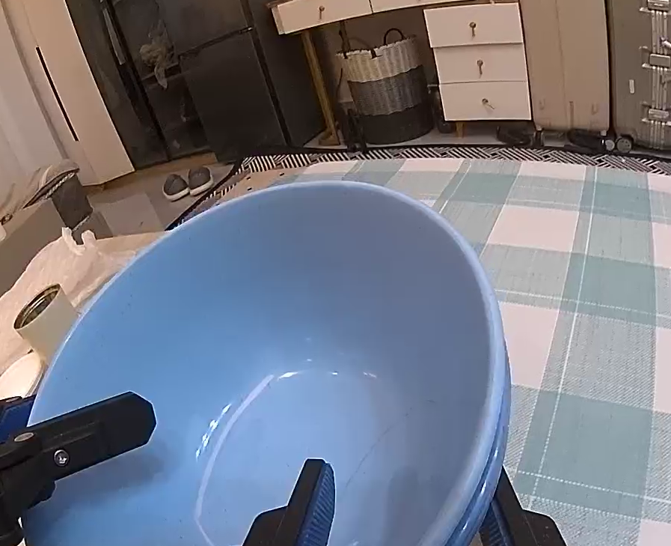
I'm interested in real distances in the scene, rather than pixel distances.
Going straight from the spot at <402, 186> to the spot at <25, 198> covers 1.62 meters.
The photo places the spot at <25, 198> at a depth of 1.49 meters.
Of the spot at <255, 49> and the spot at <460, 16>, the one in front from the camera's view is the spot at <460, 16>.
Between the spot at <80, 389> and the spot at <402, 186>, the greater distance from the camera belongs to the spot at <402, 186>.
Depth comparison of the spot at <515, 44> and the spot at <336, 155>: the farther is the spot at <336, 155>.
